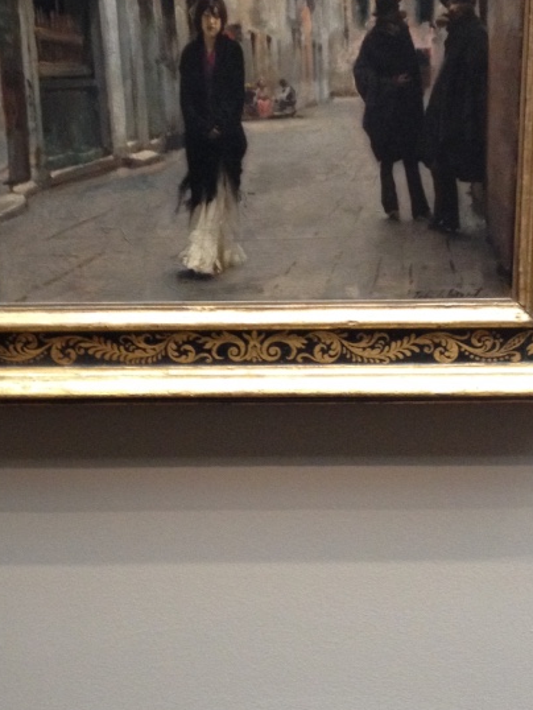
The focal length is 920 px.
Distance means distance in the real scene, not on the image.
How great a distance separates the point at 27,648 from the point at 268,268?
0.56m

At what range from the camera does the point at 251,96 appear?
1.00 m

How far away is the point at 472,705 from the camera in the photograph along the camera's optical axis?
44.7 inches

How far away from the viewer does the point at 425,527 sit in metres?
1.11

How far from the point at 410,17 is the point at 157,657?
0.81m

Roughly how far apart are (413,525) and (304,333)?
0.92 ft

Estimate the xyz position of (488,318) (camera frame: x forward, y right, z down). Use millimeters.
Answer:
(1024, 248, -40)

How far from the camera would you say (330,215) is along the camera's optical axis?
1.03 metres

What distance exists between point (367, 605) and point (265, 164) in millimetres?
545

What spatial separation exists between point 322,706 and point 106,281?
1.93 feet

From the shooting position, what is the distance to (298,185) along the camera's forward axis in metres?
1.02

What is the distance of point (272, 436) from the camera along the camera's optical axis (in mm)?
1095

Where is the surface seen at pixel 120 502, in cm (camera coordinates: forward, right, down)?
(111, -18, 18)

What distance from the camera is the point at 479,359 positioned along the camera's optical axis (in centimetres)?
103

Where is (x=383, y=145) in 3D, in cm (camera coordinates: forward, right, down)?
(101, 13, -23)

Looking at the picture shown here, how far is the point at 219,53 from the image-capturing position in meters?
1.00

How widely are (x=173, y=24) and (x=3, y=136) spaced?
0.73 feet

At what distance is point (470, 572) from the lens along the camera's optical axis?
3.68ft
